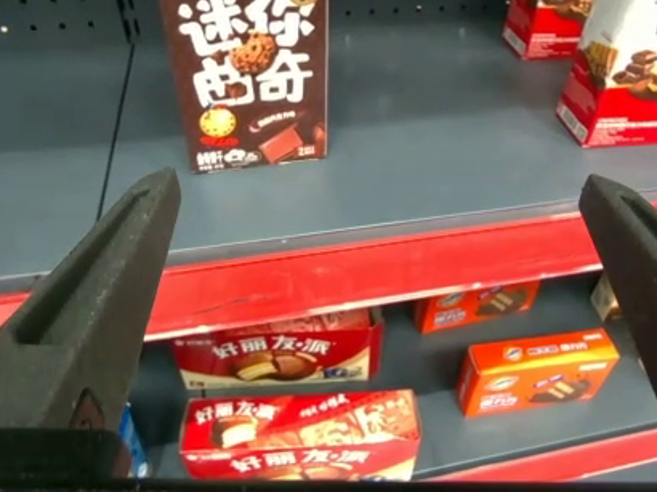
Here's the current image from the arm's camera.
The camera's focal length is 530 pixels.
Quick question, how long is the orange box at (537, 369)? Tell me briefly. It's about 15.6 cm long.
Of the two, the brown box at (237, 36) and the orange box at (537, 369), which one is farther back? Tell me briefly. The orange box is further.
